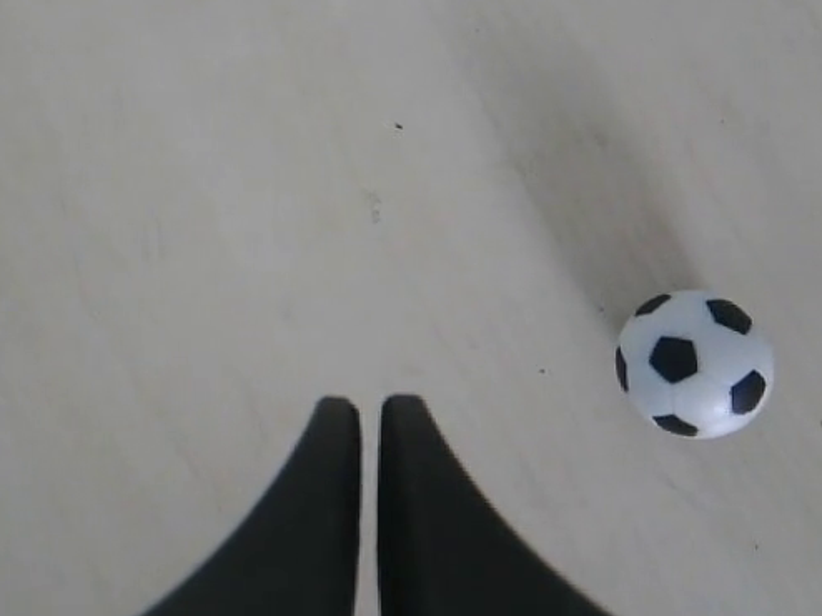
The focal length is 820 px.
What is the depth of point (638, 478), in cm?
21.8
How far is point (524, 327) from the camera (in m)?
0.224
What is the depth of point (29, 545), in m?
0.251
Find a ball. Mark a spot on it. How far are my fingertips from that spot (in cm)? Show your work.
Where the fingertips would meet: at (370, 454), depth ~ 12.0 cm
Ball: at (694, 358), depth ~ 18.3 cm
Forward = object depth - fingertip depth = 18.3 - 12.0 = 6.3 cm
Right of the fingertips ~ 7.2 cm
Down from the fingertips ~ -0.5 cm
Distance = sqrt(forward**2 + right**2 + down**2) = sqrt(6.3**2 + 7.2**2 + (-0.5)**2) = 9.6 cm
